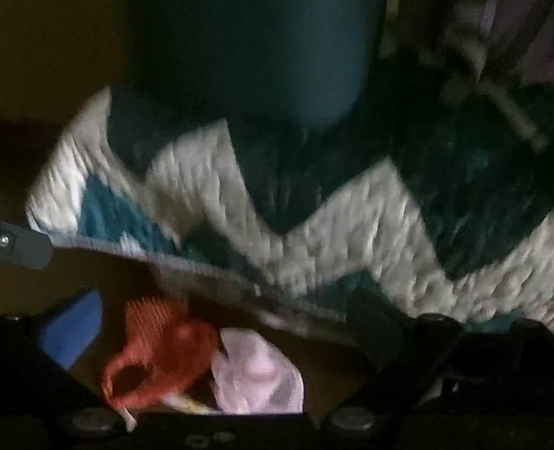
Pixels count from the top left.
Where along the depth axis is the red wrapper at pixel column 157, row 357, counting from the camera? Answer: about 23.5 inches
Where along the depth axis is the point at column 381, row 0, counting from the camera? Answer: about 12.3 inches
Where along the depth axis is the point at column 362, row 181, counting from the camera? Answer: about 12.7 inches
